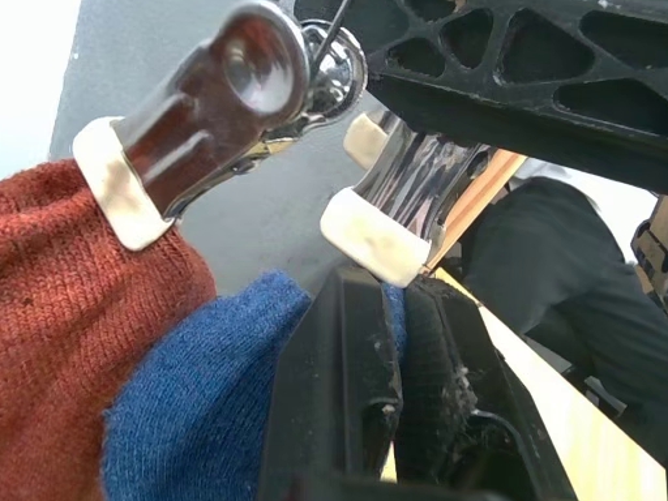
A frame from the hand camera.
Seen from the camera, of the surface at (555, 103) and the surface at (161, 206) the further one is the surface at (161, 206).
The z-distance from the camera to the open clip at (381, 212) is 9 cm.
As far as I can tell, the blue sock at (205, 427) is 8 cm from the camera.
Seen from the camera, the surface at (608, 334) lies further off than the surface at (198, 320) by about 80 cm.
The distance from the open clip at (381, 212) to the surface at (608, 334) is 95 cm.
The z-distance from the camera to the surface at (462, 298) is 8 cm.
Measured from the camera, the surface at (236, 474) is 8 cm away.
In camera coordinates, the surface at (217, 321) has a depth of 9 cm.
